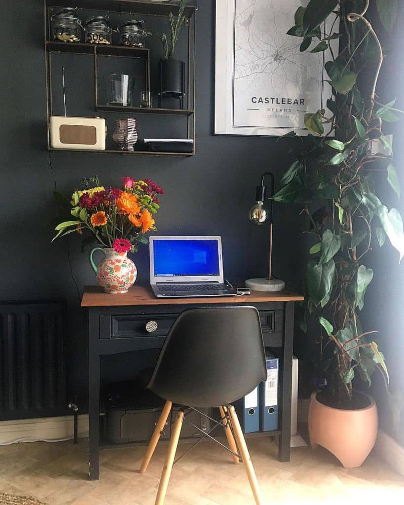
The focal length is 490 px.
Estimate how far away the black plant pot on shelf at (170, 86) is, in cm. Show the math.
Edges: (172, 58), (171, 108)
Real size ≈ 24.0 cm
Size in pixels = sqrt((172 - 171)^2 + (108 - 58)^2) = 50 px
Distance from the camera = focal length * real size / size in pixels = 490 * 24.0 / 50 = 235.2 cm
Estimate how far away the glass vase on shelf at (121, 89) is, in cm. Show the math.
Edges: (122, 73), (122, 106)
Real size ≈ 15.6 cm
Size in pixels = 106 - 73 = 33 px
Distance from the camera = focal length * real size / size in pixels = 490 * 15.6 / 33 = 231.6 cm
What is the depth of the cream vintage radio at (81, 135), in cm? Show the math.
Edges: (49, 132), (106, 134)
Real size ≈ 26.5 cm
Size in pixels = sqrt((106 - 49)^2 + (134 - 132)^2) = 57 px
Distance from the camera = focal length * real size / size in pixels = 490 * 26.5 / 57 = 227.8 cm
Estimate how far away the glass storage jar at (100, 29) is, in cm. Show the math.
Edges: (98, 16), (98, 44)
Real size ≈ 13.3 cm
Size in pixels = 44 - 16 = 28 px
Distance from the camera = focal length * real size / size in pixels = 490 * 13.3 / 28 = 232.8 cm
